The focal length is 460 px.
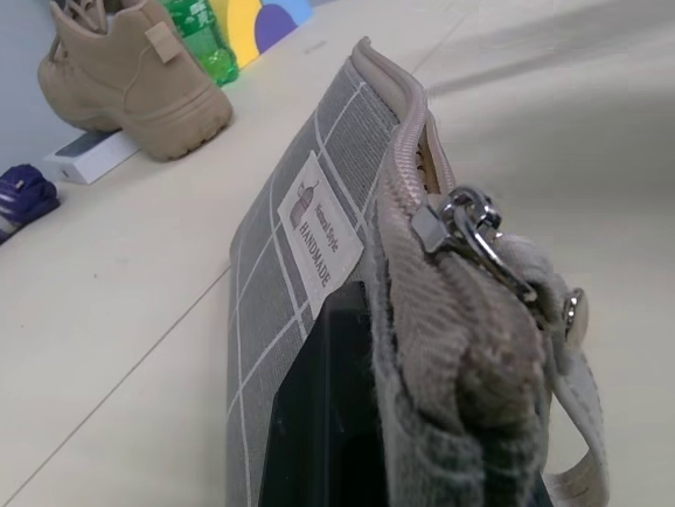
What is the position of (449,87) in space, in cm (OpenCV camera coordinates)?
(7.9, -11.9, 32.9)

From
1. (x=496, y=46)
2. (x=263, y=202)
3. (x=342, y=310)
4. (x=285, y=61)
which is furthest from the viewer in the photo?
(x=285, y=61)

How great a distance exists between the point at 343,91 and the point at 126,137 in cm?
42.0

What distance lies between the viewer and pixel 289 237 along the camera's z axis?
15.0 centimetres

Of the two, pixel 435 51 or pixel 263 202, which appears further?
pixel 435 51

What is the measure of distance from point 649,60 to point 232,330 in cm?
27.2

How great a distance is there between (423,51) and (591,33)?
137 millimetres

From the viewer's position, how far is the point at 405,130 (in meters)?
0.096

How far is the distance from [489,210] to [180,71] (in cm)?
39.1

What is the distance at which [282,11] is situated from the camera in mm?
669

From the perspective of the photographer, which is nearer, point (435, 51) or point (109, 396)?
point (109, 396)

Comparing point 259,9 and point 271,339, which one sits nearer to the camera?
point 271,339

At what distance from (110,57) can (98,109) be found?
9.6 cm

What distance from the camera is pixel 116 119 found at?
43.3cm

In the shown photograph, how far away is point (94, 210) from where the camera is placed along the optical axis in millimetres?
409

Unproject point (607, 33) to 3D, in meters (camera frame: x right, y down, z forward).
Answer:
(0.180, -0.147, 0.307)

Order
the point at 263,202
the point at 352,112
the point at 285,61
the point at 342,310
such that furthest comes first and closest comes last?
1. the point at 285,61
2. the point at 263,202
3. the point at 352,112
4. the point at 342,310

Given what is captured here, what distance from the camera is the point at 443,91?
12.82 inches

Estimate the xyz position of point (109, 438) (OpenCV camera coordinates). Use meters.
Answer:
(-0.095, 0.077, 0.188)

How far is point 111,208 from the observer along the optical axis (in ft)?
1.303

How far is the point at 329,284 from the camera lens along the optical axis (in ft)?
0.391

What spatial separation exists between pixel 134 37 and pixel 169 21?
0.120 feet

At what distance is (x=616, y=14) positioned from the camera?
324mm
